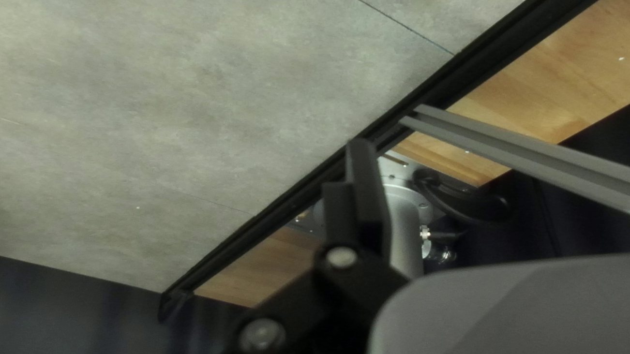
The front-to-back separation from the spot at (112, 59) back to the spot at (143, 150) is four inches.
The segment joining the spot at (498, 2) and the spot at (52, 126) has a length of fifteen inches.
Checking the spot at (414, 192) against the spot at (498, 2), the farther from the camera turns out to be the spot at (414, 192).
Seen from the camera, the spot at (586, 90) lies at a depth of sixteen inches.
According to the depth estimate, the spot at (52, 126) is nineteen inches from the camera.
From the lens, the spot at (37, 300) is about thirty inches away.
